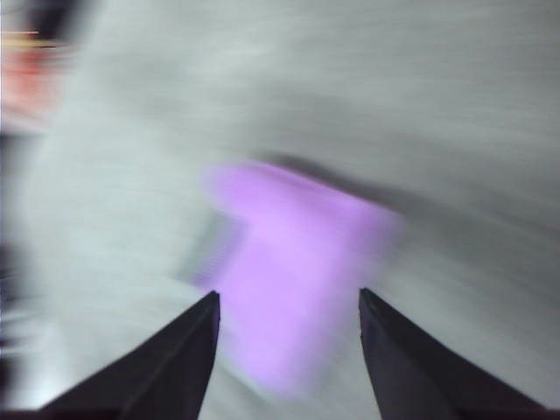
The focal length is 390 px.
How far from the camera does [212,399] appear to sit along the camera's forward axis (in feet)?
0.86

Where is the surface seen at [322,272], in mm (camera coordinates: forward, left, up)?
(223, -20, -36)

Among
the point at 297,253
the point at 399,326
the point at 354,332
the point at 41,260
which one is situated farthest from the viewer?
the point at 41,260

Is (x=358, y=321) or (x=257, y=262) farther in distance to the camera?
(x=257, y=262)

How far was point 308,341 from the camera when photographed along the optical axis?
221mm

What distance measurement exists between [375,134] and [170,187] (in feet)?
0.64

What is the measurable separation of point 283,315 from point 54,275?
33.3 centimetres

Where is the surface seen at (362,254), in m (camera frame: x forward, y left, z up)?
(0.216, -0.041, -0.025)

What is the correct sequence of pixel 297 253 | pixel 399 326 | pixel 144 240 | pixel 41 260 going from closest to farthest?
1. pixel 399 326
2. pixel 297 253
3. pixel 144 240
4. pixel 41 260

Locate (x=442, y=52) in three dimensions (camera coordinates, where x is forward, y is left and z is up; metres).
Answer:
(0.216, -0.084, 0.085)

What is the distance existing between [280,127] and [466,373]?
0.22 m

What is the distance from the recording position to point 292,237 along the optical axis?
0.780 ft

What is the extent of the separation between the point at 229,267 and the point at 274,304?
0.05 metres

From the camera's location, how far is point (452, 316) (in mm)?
185

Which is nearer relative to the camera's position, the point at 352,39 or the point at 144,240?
the point at 352,39

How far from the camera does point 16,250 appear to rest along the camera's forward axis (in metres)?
0.53

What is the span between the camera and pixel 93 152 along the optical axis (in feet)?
1.49

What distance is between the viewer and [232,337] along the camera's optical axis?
25.5 centimetres

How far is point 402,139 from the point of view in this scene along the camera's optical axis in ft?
0.72

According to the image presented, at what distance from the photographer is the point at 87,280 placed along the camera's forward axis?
0.40m

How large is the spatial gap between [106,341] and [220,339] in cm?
14.4

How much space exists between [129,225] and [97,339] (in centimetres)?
10.7

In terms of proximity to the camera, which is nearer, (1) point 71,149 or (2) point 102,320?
(2) point 102,320
